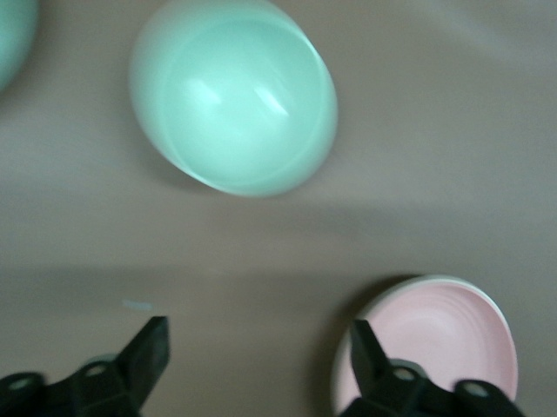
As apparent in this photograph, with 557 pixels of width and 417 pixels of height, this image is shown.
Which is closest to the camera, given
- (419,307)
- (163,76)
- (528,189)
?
(163,76)

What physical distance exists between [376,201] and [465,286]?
0.121 metres

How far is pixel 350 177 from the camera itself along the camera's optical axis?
0.323 meters

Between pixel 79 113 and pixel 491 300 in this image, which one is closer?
pixel 79 113

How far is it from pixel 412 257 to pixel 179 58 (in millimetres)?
281

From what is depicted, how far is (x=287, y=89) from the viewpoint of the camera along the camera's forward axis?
0.281m

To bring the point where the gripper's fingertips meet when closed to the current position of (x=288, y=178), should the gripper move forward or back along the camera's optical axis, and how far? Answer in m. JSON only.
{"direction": "forward", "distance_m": 0.114}

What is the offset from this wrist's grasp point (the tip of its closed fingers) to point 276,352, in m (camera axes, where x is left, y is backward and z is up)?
(-0.006, -0.156, -0.071)

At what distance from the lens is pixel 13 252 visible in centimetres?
26.6

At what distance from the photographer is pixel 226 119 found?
28.3 cm

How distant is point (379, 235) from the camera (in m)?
0.335

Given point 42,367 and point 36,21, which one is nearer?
point 36,21

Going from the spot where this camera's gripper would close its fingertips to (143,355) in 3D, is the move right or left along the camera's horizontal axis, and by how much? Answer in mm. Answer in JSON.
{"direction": "left", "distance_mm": 41}

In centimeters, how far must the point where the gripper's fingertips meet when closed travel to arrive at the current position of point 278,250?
15.2

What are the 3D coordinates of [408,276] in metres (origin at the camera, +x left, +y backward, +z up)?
(-0.131, -0.346, -0.066)

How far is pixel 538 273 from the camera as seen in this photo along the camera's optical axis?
0.381 metres

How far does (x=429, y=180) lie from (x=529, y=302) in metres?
0.194

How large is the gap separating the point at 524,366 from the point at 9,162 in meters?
0.552

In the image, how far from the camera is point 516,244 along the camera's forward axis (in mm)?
372

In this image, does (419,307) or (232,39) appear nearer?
(232,39)

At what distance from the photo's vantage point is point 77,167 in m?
0.272

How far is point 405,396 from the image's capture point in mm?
95

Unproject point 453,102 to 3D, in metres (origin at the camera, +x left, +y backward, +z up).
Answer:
(-0.176, -0.341, 0.112)

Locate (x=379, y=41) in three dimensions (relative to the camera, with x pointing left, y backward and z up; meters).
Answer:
(-0.093, -0.319, 0.163)

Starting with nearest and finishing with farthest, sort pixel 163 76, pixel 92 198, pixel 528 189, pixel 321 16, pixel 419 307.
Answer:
1. pixel 163 76
2. pixel 92 198
3. pixel 321 16
4. pixel 419 307
5. pixel 528 189

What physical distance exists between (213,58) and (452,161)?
0.833 feet

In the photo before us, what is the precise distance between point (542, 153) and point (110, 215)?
447 millimetres
